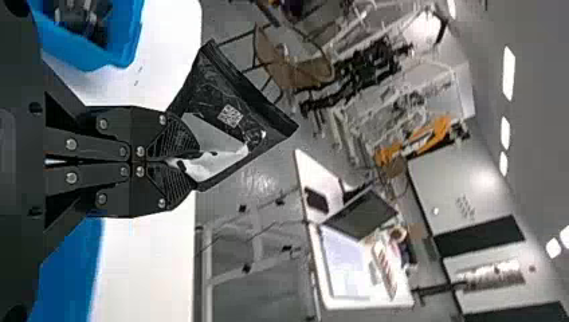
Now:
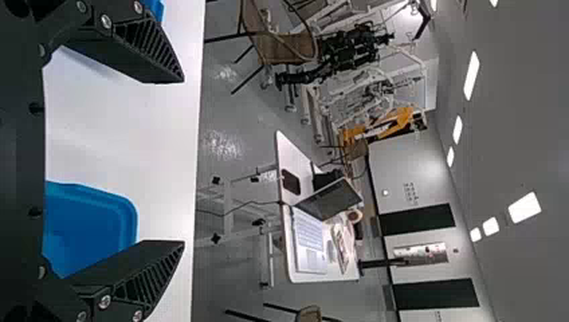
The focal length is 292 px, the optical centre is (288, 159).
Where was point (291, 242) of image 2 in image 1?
[323, 263]
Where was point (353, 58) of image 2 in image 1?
[375, 74]
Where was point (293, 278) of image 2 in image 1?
[328, 304]
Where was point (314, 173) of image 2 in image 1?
[344, 191]
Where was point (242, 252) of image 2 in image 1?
[282, 285]
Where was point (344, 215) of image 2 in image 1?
[385, 234]
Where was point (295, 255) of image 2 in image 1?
[329, 278]
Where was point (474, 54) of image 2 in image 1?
[507, 50]
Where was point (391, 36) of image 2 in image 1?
[410, 47]
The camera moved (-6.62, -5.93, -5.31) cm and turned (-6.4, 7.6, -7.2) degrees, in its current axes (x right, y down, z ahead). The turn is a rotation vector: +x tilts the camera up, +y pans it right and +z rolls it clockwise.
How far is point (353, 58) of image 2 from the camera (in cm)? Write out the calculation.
Same point in image 1: (375, 74)
Lens distortion: small
With the camera's turn undone = (375, 74) rotated by (6.4, -7.6, 7.2) degrees = (349, 50)
Shift in y = 50 - 58 = -8 px, too small to triangulate
Depth by eye ≈ 316.8 cm
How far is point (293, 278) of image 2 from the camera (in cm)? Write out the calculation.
Same point in image 1: (328, 304)
Lens distortion: small
With the camera's turn undone = (328, 304) rotated by (6.4, -7.6, 7.2) degrees = (273, 266)
Shift in x = 273 - 293 = -20 px
Pixels from centre = 273 - 288 = -15 px
Depth = (focal length × move right - pixels from centre × move ahead) / shift = (292 × (-6.62) - (-15) × (-5.31)) / (-20) = (-1933.04 - 79.65) / (-20) = -2012.69 / (-20) = 100.6 cm
